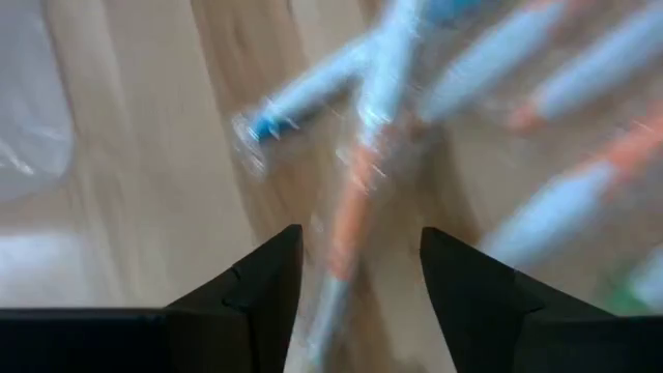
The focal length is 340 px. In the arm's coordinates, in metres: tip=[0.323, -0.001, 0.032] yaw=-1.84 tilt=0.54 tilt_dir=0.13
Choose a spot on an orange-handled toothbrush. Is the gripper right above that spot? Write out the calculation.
Orange-handled toothbrush: pixel (347, 224)
Spot straight below the gripper: (373, 246)
Error right in the picture: about -0.011 m
Error up in the picture: about 0.008 m
Picture right, in the arm's axes = (cos(yaw), sin(yaw)) = (cos(-1.84), sin(-1.84)) = (-0.266, -0.964)
Picture up, in the arm's axes = (-sin(yaw), cos(yaw)) = (0.964, -0.266)
Move = error right * picture right + error up * picture up = -0.011 * (-0.266, -0.964) + 0.008 * (0.964, -0.266) = (0.011, 0.008) m
Target = tip + move = (0.323, -0.001) + (0.011, 0.008) = (0.334, 0.007) m
Distance to move = sqrt(0.011^2 + 0.008^2) = 0.014 m
Lined up (within 0.02 m)? 0.014 < 0.02, so yes
